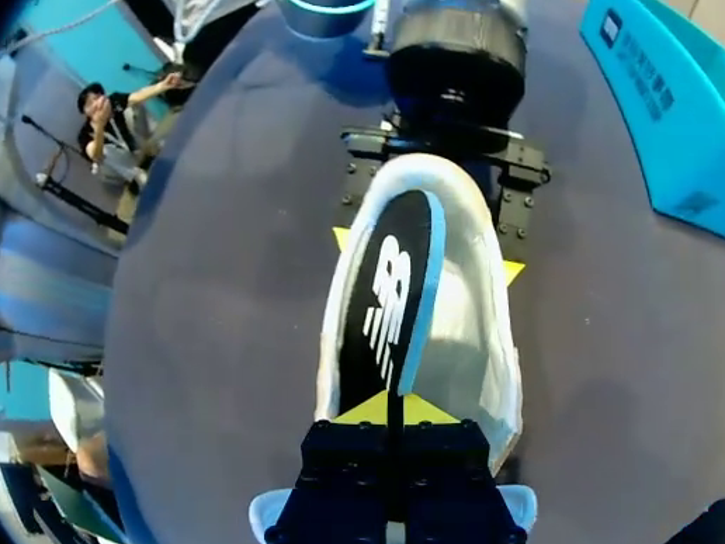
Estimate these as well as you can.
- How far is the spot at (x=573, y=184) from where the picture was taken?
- 20.9 cm.
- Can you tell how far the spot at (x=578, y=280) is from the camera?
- 18.9 cm.
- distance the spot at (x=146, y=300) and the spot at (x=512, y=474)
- 40.4 cm.
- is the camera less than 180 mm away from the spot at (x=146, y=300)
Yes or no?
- No.
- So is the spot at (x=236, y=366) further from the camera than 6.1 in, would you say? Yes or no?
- Yes.
